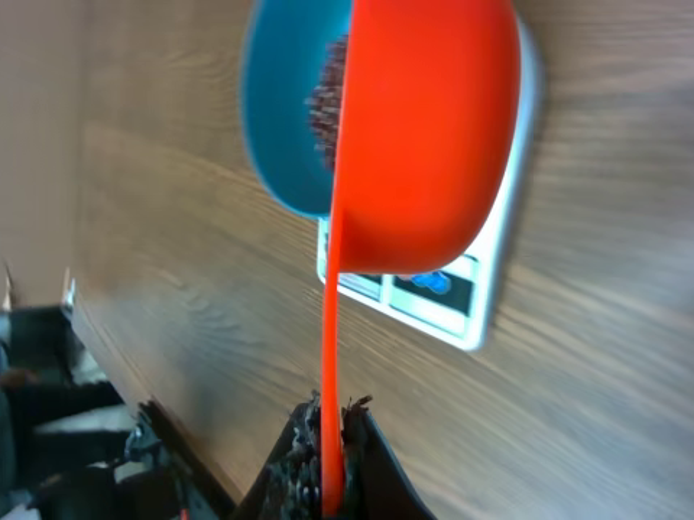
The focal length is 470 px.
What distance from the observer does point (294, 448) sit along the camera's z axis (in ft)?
0.24

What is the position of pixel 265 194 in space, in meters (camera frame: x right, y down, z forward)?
(-0.082, -0.067, 0.474)

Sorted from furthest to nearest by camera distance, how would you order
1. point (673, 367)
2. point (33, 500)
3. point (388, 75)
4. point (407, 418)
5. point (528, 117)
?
1. point (33, 500)
2. point (407, 418)
3. point (528, 117)
4. point (673, 367)
5. point (388, 75)

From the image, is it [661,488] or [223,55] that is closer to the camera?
[661,488]

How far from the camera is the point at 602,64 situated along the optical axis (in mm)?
254

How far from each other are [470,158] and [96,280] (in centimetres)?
89.2

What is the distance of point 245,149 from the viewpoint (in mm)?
499

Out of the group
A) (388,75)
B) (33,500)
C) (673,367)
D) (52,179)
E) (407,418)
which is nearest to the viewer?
(388,75)

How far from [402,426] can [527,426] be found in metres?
0.10

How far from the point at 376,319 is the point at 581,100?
0.21 metres

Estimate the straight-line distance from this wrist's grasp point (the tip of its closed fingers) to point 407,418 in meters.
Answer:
0.28

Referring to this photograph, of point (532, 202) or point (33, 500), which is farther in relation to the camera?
point (33, 500)

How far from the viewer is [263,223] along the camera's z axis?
18.77 inches

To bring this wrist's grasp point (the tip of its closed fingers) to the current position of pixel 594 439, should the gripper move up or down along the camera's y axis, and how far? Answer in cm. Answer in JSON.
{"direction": "down", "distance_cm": 6.6}

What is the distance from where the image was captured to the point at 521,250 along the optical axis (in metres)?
0.29

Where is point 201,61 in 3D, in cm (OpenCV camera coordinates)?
(-17.5, -24.0, 56.1)

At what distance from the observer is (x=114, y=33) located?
0.76 m

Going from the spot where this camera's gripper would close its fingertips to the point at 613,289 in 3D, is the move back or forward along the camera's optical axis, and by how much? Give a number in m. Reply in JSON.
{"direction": "forward", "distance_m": 0.158}

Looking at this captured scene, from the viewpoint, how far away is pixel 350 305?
0.39 m

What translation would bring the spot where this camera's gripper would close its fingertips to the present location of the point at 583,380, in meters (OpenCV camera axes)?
(0.134, 0.034, 0.170)

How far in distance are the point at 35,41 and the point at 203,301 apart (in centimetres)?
59.9

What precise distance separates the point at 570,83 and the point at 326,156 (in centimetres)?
15.6

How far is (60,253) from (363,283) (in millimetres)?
811

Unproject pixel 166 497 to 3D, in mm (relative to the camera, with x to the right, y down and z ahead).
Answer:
(-209, 276, 541)

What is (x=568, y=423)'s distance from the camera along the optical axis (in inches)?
10.69

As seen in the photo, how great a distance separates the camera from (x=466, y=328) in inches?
11.79

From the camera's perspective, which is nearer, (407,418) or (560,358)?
(560,358)
